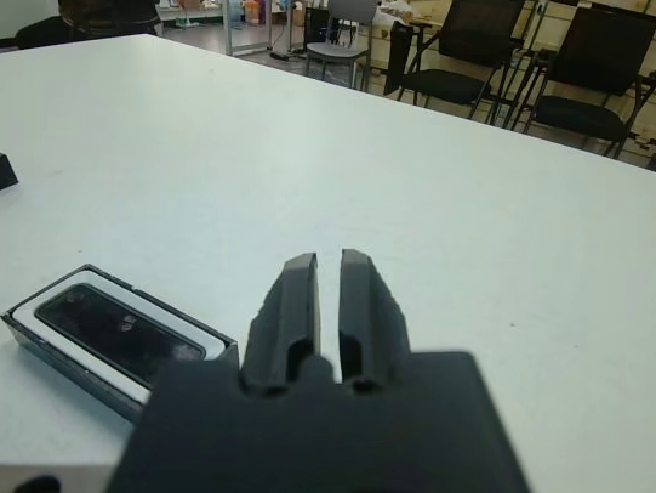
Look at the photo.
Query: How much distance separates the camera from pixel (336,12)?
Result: ~241.8cm.
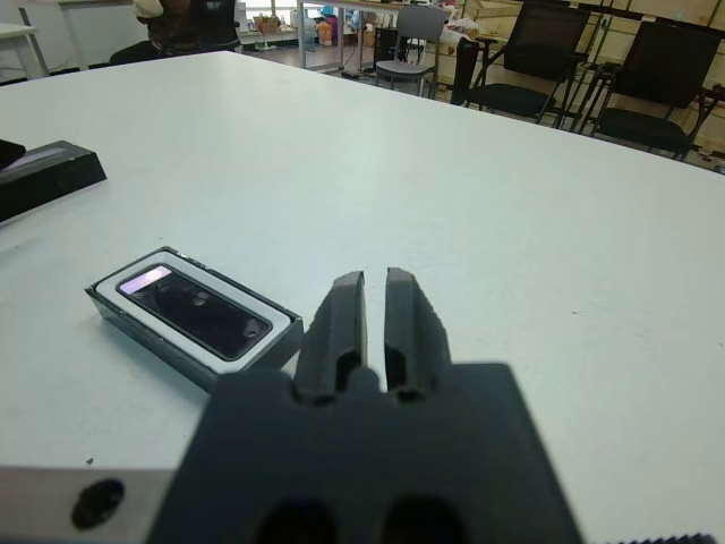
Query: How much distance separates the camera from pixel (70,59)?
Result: ~217.3cm.
